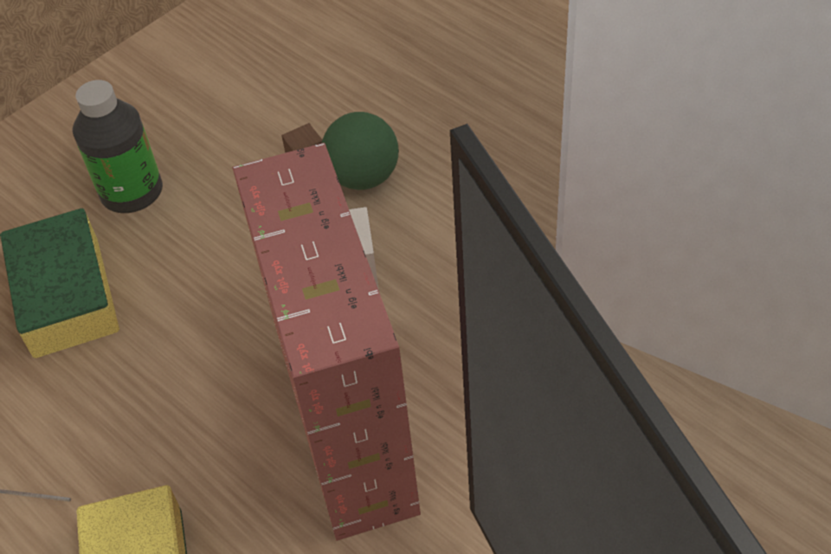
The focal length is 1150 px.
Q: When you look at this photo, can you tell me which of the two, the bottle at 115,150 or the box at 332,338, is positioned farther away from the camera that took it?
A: The bottle
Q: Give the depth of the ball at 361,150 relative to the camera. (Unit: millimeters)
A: About 950 millimetres
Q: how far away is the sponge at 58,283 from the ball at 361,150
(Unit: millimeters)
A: About 265 millimetres
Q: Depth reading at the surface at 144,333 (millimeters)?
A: About 919 millimetres
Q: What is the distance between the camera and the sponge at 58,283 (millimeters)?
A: About 904 millimetres
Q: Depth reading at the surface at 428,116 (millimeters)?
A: About 1051 millimetres
